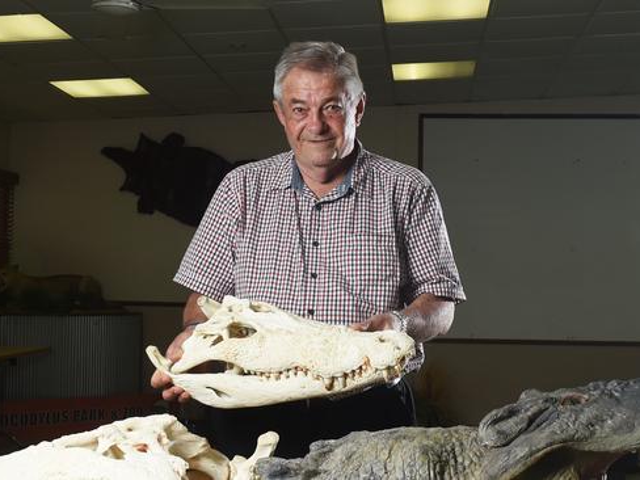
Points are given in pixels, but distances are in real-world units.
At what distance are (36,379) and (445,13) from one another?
13.7 feet

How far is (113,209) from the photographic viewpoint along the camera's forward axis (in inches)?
326

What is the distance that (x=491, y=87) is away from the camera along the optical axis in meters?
7.20

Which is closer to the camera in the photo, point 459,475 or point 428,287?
point 459,475

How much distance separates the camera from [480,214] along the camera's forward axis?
7.71 metres

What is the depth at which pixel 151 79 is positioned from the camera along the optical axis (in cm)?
678

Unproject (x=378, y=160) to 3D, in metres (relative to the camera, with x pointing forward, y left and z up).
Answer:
(2.00, -0.14, 0.18)

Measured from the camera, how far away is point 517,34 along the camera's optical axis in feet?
19.0

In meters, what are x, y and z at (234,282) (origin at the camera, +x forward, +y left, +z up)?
(2.04, 0.20, -0.10)

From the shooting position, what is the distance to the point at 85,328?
6.98 m

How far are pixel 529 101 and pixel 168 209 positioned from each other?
3432 mm

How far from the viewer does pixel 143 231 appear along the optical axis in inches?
323

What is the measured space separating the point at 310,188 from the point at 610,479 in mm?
1985

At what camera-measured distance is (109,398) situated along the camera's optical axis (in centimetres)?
695

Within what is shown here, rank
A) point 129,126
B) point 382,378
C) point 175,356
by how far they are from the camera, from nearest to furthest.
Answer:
point 382,378 → point 175,356 → point 129,126

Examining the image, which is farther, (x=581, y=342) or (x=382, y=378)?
(x=581, y=342)

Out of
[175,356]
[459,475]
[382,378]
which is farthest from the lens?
[175,356]

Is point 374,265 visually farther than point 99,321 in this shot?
No

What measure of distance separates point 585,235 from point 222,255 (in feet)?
20.3

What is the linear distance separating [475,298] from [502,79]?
6.36 feet

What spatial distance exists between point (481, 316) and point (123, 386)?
10.2 ft

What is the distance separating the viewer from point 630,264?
298 inches

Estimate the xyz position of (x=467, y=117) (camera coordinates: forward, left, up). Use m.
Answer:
(7.73, -1.32, 1.10)
